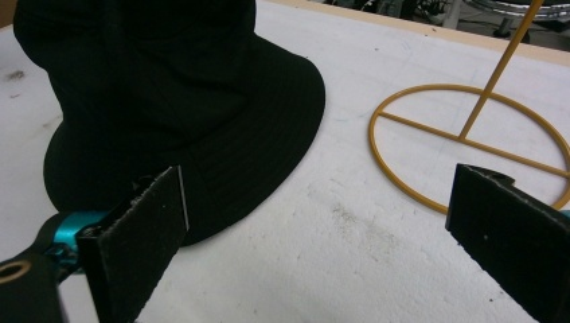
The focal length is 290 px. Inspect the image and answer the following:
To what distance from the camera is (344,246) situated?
0.197 metres

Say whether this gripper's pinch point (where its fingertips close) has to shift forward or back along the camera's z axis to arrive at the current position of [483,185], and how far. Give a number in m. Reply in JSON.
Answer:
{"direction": "back", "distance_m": 0.034}

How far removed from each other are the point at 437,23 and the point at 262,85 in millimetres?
1781

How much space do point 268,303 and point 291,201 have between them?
7.4 cm

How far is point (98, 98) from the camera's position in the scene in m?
0.180

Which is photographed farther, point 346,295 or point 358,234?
point 358,234

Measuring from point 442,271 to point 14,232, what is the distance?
1.021 ft

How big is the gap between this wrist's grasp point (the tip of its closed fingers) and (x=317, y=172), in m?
0.129

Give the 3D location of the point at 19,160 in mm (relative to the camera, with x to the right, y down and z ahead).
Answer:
(-253, 0, 277)

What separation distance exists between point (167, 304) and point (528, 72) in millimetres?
399

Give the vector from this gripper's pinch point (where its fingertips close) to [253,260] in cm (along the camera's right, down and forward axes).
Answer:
(-3.0, 6.0, 8.3)

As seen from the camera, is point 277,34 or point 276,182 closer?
point 276,182

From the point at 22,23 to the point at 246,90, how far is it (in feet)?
0.479

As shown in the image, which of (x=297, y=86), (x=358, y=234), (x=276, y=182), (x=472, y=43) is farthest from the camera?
(x=472, y=43)

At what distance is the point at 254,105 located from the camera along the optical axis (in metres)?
0.253

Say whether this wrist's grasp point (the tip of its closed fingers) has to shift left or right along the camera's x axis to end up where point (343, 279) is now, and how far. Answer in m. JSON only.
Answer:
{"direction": "right", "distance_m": 0.028}

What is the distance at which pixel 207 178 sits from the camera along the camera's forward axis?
0.213 meters

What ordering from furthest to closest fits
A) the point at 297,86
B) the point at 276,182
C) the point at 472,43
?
the point at 472,43
the point at 297,86
the point at 276,182

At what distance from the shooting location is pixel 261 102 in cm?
25.7

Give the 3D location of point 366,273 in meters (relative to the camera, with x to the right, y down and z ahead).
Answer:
(0.051, 0.071, 0.184)

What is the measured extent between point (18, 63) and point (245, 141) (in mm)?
400

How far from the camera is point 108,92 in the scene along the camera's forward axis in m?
0.178

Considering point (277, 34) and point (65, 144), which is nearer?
point (65, 144)

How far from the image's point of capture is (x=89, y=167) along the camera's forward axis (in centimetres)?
22.0

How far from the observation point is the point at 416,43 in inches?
14.23

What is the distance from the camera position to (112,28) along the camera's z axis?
0.171 meters

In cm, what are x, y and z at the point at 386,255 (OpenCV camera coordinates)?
(6.6, 6.2, 19.1)
